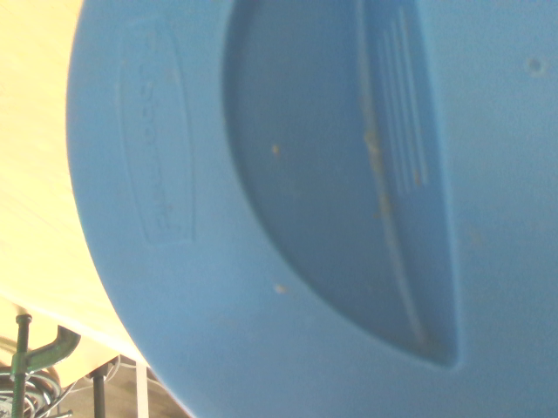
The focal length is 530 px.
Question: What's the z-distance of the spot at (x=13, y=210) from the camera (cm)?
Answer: I'd estimate 35.2 cm.

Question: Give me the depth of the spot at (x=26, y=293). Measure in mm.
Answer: It's 412 mm away.

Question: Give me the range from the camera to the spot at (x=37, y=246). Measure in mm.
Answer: Its depth is about 381 mm.

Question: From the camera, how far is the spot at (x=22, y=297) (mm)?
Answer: Maybe 413 mm.

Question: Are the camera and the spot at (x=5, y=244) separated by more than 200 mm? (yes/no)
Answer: Yes.

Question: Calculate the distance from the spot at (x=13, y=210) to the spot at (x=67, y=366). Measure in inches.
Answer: About 18.8 in.

